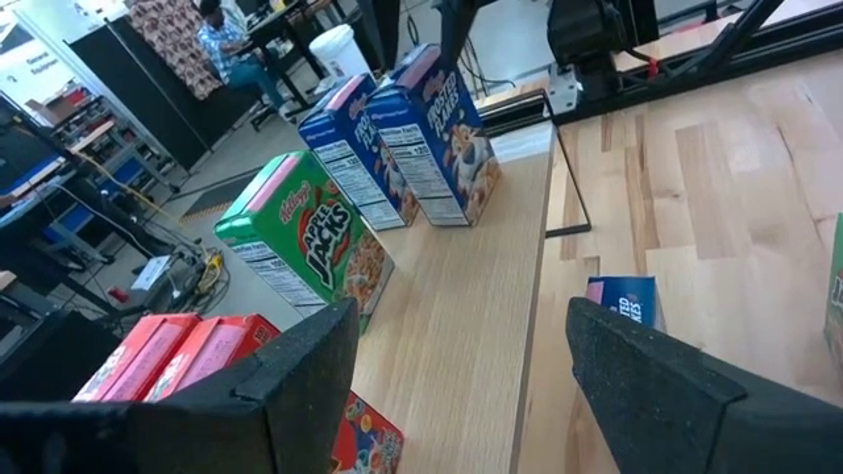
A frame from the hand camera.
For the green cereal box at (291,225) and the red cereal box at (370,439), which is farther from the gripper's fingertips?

the green cereal box

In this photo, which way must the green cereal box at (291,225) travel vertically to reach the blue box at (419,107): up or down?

up

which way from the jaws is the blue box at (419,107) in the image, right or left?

left

